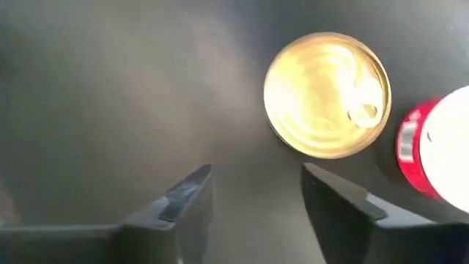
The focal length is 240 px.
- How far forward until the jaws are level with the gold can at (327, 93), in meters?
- 0.073 meters
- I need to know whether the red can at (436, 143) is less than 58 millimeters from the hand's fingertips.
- nope
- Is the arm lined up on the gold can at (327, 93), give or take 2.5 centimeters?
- nope
